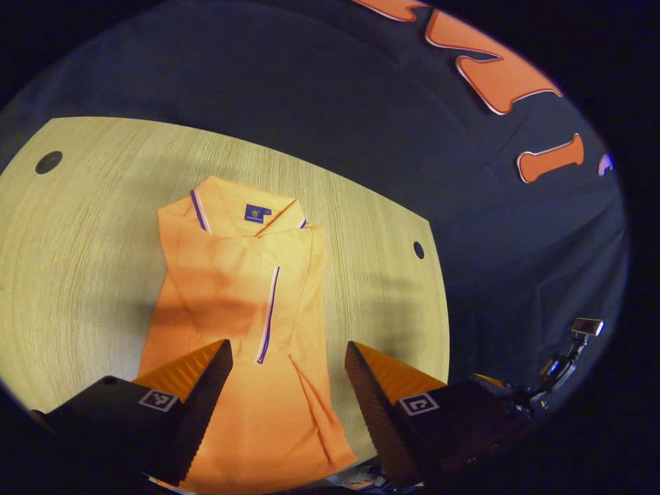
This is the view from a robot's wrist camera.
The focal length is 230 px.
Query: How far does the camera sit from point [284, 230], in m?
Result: approximately 0.336 m
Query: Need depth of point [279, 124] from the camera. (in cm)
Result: approximately 33.1 cm
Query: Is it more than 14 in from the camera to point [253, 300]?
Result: nope
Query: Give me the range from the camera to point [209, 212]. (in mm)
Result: approximately 275 mm
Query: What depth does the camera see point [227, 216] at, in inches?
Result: approximately 11.5 in
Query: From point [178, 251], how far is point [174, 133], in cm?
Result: approximately 26.6 cm
